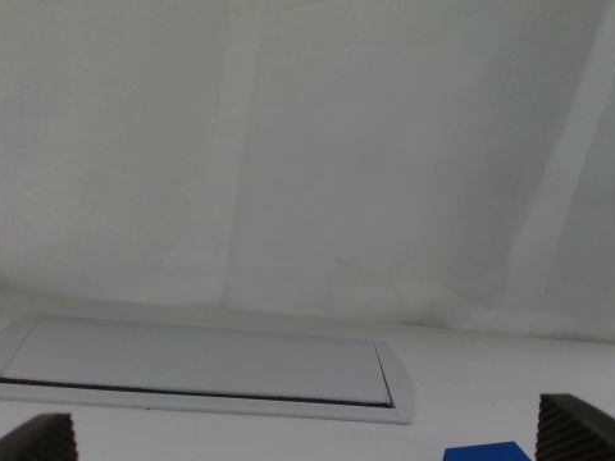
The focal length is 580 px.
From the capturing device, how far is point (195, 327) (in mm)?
520

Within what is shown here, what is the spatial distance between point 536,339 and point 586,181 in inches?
6.46

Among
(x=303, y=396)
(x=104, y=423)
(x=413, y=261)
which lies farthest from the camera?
(x=413, y=261)

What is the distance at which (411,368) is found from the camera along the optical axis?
0.504 metres

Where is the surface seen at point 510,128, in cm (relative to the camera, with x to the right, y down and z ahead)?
(18.1, -9.1, 51.3)

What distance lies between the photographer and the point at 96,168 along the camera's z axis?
20.20 inches

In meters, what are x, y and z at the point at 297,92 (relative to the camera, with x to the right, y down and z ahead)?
(-0.008, -0.115, 0.486)

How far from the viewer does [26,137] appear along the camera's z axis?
0.500 metres

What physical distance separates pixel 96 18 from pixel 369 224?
28.7 centimetres

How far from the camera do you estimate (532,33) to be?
0.479m

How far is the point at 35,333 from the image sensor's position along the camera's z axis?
18.94 inches

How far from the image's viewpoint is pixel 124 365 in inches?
17.87

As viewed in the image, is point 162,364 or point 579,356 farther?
point 579,356

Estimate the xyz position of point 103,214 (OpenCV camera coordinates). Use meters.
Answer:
(-0.184, -0.014, 0.532)

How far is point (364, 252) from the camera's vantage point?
21.99 inches

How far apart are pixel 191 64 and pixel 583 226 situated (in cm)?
40.0

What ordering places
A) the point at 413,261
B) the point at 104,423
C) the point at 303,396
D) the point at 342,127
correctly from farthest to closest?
the point at 413,261 > the point at 342,127 > the point at 303,396 > the point at 104,423

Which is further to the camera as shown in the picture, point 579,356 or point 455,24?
point 579,356

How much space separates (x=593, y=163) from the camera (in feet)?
1.764

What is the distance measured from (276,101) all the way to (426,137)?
136 millimetres

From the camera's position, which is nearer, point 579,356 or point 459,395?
point 459,395

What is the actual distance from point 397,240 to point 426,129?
0.110 m

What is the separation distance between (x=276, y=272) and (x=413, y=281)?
0.137 m
